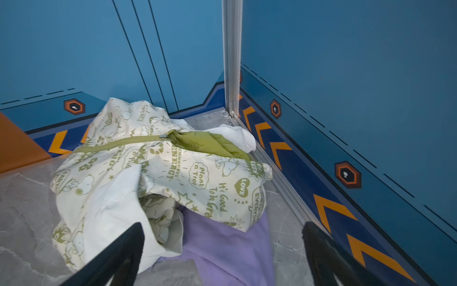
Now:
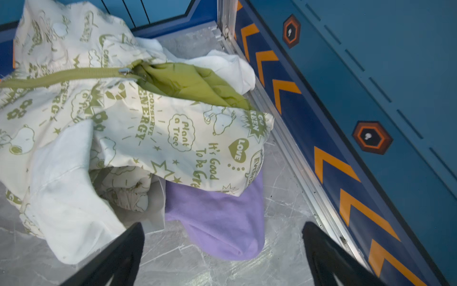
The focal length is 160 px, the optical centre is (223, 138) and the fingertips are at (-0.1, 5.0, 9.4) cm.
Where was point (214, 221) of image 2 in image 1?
[224, 254]
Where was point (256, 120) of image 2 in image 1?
[255, 167]
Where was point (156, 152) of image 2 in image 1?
[180, 186]
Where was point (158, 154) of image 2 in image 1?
[182, 188]
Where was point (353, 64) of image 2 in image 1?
[317, 124]
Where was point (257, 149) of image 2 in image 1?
[256, 186]
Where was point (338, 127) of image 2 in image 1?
[324, 171]
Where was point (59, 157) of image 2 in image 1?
[117, 187]
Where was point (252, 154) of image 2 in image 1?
[252, 190]
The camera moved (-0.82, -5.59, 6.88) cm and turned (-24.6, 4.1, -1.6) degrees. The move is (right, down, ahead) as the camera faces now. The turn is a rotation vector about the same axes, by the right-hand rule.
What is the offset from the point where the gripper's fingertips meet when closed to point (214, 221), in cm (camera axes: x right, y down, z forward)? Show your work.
In image 1: (224, 254)
Lens distortion: small
With the camera's turn undone = (224, 254) rotated by (24.6, -4.1, 1.6) degrees = (211, 170)
Parallax in y = 170 - 221 = -51 px
Pixels from centre = 170 - 138 = 32 px
Depth = (focal length * move down - pixels from centre * move ahead) / parallax = (160 * (-5.59) - 32 * 6.88) / (-51) = (-894.4 - 220.16) / (-51) = -1114.56 / (-51) = 21.9 cm
Right of the camera ≈ -1.2 cm
Down from the camera ≈ 10.5 cm
From the fingertips = (right, down, depth) - fingertips = (-1.2, 10.5, 21.9) - (-0.1, 5.0, 9.4) = (-1.1, 5.5, 12.5) cm
Between the fingers? no
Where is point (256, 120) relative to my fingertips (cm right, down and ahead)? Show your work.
In image 1: (255, 167)
Lens distortion: small, but non-square pixels can throw off triangulation
Depth ≈ 23.4 cm
Right of the camera ≈ 4.9 cm
Down from the camera ≈ -2.4 cm
From the fingertips = (right, down, depth) - fingertips = (4.9, -2.4, 23.4) - (-0.1, 5.0, 9.4) = (5.0, -7.4, 14.0) cm
Between the fingers? no
